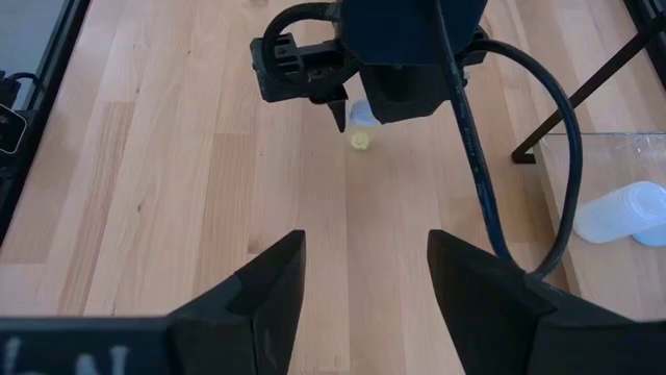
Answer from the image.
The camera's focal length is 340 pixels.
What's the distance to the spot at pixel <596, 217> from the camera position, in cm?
That's 26.4 cm.
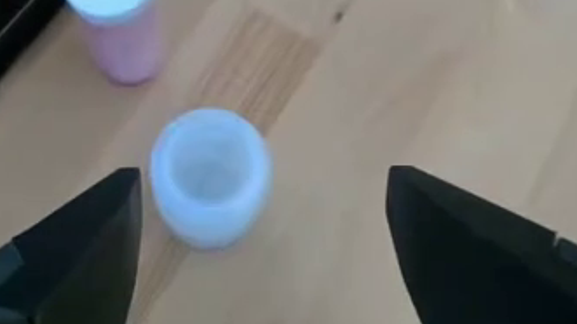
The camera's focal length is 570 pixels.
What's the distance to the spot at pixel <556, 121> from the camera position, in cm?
That's 23.2 cm.
